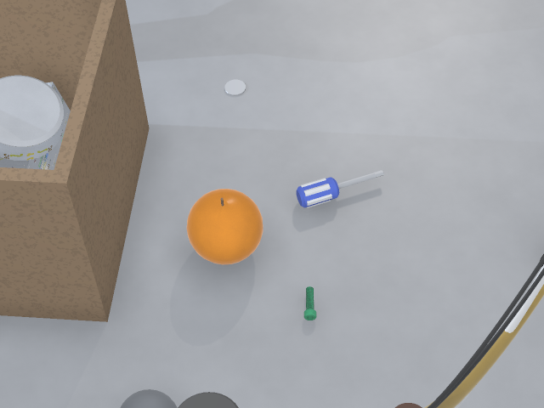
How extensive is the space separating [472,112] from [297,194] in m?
0.239

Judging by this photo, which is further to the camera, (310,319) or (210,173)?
(210,173)

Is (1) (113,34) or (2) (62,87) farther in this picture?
(2) (62,87)

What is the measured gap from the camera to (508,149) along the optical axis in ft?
3.823

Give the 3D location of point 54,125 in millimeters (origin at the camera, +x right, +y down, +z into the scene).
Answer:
(-215, -78, 1031)

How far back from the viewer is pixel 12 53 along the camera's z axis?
110.4 centimetres

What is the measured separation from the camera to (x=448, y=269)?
106.8cm

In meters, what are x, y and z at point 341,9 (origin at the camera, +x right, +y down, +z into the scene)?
(0.087, -0.245, 1.315)

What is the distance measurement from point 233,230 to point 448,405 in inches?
14.61

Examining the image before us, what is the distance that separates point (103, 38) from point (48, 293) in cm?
25.1

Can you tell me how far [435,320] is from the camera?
103.2cm

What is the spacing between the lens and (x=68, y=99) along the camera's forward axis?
1.154 metres

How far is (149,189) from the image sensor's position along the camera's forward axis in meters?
1.145

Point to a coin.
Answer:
(235, 87)

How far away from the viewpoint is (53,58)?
1.105 m

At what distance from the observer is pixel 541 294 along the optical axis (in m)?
0.852

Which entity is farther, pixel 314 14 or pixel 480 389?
pixel 314 14

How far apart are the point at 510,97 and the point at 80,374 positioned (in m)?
0.583
